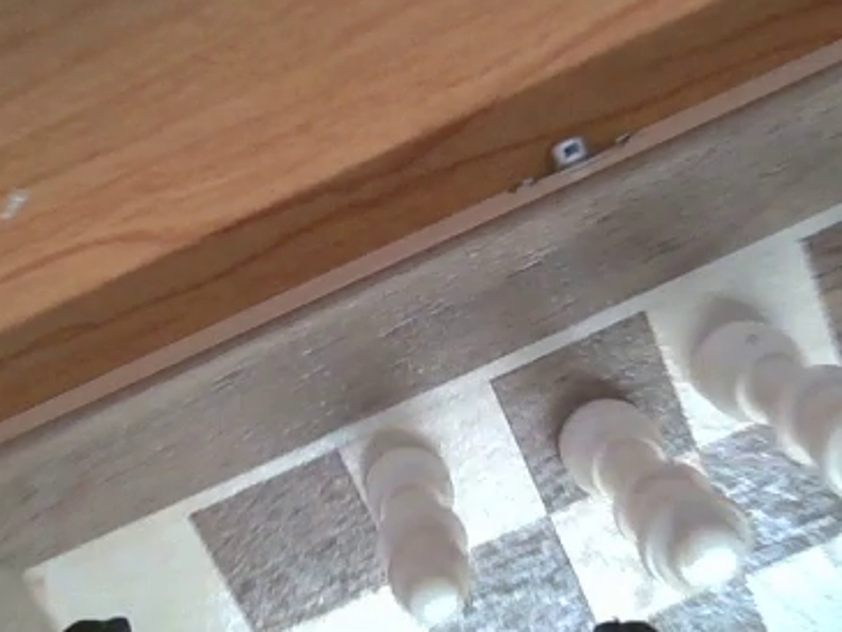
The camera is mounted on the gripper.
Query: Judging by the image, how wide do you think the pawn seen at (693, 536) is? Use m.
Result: It measures about 0.013 metres.
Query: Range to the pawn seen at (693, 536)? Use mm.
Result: Estimated at 122 millimetres.
